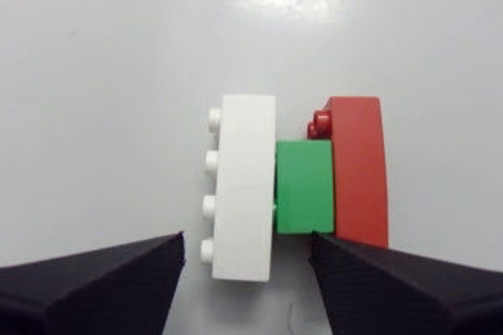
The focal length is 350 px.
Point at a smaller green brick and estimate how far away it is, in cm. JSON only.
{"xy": [305, 187], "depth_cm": 11.3}
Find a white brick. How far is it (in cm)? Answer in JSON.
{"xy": [242, 184], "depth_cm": 11.5}
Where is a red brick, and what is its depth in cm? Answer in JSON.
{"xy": [361, 169], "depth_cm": 11.3}
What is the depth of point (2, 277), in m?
0.054
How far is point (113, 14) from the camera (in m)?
0.163
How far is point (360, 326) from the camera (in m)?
0.082
